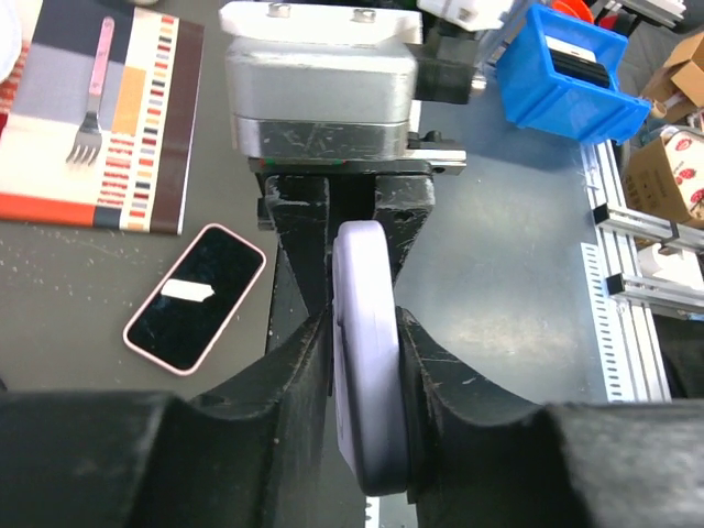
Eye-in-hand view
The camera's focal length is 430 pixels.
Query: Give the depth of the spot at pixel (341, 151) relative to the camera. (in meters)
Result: 0.100
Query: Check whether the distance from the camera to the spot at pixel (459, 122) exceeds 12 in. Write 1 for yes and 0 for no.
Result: 1
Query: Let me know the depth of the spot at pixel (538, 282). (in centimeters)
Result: 61.5
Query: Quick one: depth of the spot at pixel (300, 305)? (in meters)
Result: 0.475
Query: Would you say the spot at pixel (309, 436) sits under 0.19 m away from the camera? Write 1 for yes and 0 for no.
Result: 1
